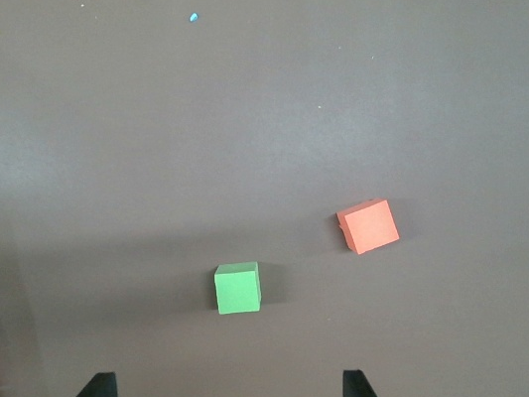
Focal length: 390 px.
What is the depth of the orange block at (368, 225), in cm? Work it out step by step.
True span: about 6.4 cm
Edges: (360, 204), (376, 247)
Span in the image = sqrt((376 - 360)^2 + (247 - 204)^2) = 46 px
Depth = focal length * true span / span in the image = 390 * 6.4 / 46 = 54.3 cm
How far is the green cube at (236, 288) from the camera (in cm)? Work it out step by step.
True span: about 6.1 cm
Edges: (216, 290), (259, 286)
Span in the image = sqrt((259 - 216)^2 + (290 - 286)^2) = 43 px
Depth = focal length * true span / span in the image = 390 * 6.1 / 43 = 55.3 cm
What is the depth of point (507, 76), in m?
0.552
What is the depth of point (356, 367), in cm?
62.6
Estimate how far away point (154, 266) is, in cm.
60.7
